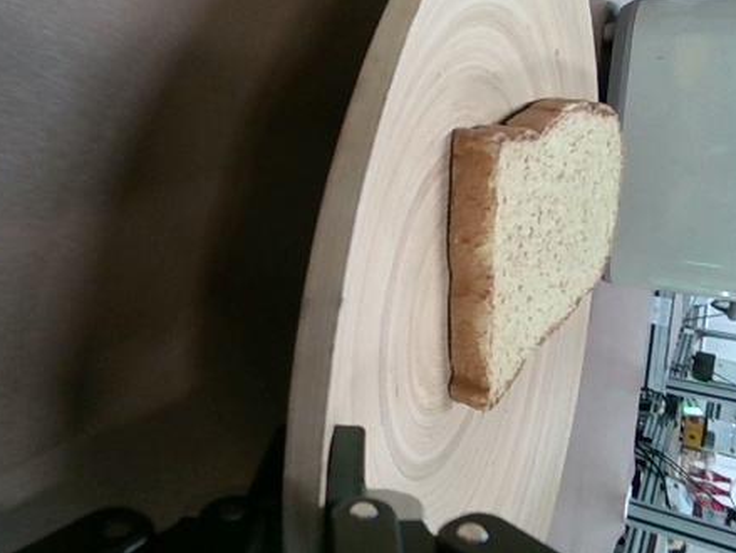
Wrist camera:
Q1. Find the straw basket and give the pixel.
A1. I can't tell, because I don't see any straw basket.

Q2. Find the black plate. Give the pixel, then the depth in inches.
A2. This image doesn't seem to have a black plate in it.

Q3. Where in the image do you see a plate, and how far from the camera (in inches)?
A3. (401, 270), 8 inches

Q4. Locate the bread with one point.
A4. (527, 252)

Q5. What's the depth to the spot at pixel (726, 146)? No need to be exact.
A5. 20 inches.

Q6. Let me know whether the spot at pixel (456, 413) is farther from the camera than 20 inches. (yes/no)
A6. No.

